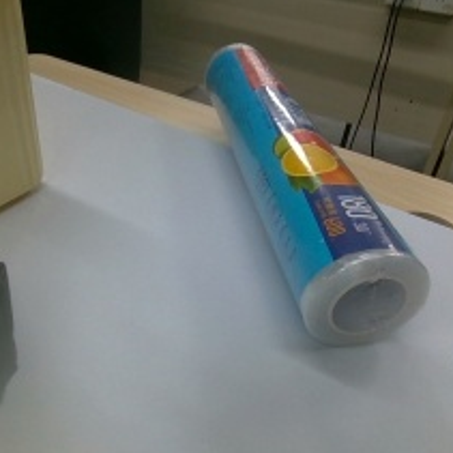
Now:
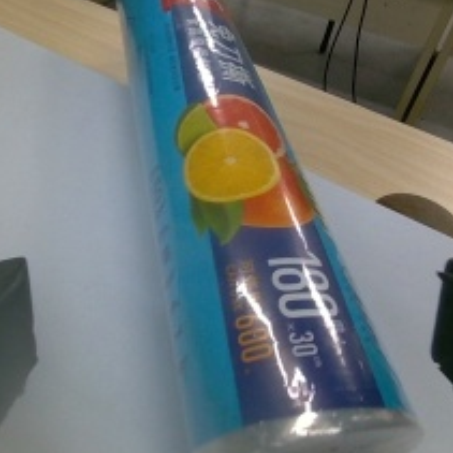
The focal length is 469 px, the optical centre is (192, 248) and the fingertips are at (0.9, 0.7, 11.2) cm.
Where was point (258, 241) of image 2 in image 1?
[331, 189]
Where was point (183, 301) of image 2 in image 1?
[289, 223]
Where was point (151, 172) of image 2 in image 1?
[255, 173]
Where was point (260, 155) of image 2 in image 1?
[326, 155]
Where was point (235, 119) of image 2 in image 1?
[308, 140]
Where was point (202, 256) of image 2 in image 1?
[299, 200]
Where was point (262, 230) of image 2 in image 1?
[333, 185]
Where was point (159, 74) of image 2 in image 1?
[256, 121]
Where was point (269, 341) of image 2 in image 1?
[343, 226]
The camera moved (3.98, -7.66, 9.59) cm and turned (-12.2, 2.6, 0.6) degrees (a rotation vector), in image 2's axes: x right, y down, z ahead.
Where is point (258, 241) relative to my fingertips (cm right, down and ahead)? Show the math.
Match in image 1: (331, 189)
Lens distortion: small
Corrected for the turn = (331, 189) rotated by (12.2, -2.6, -0.6) degrees = (313, 83)
Disparity in y = 83 - 241 = -158 px
Pixels from centre = 83 - 248 = -165 px
Depth = (focal length × move down - pixels from centre × move ahead) / disparity = (469 × (-7.66) - (-165) × 9.59) / (-158) = (-3592.54 - (-1582.35)) / (-158) = -2010.19 / (-158) = 12.7 cm
Right of the camera = (x - centre x) × depth / focal length = (258 - 192) × 12.7 / 469 = 1.8 cm
Down from the camera = (y - centre y) × depth / focal length = (241 - 248) × 12.7 / 469 = -0.2 cm
Offset = (right, down, depth) - fingertips = (1.8, -0.2, 12.7) - (0.9, 0.7, 11.2) = (0.9, -0.9, 1.5) cm
Is that point where the fingertips would close? no
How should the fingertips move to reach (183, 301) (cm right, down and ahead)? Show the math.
Match in image 1: (289, 223)
Lens distortion: small
Corrected for the turn = (289, 223) rotated by (12.2, -2.6, -0.6) degrees = (269, 120)
Disparity in y = 120 - 301 = -181 px
Pixels from centre = 120 - 248 = -128 px
Depth = (focal length × move down - pixels from centre × move ahead) / disparity = (469 × (-7.66) - (-128) × 9.59) / (-181) = (-3592.54 - (-1227.52)) / (-181) = -2365.02 / (-181) = 13.1 cm
Right of the camera = (x - centre x) × depth / focal length = (183 - 192) × 13.1 / 469 = -0.3 cm
Down from the camera = (y - centre y) × depth / focal length = (301 - 248) × 13.1 / 469 = 1.5 cm
Offset = (right, down, depth) - fingertips = (-0.3, 1.5, 13.1) - (0.9, 0.7, 11.2) = (-1.2, 0.8, 1.9) cm
Is that point where the fingertips would close? maybe
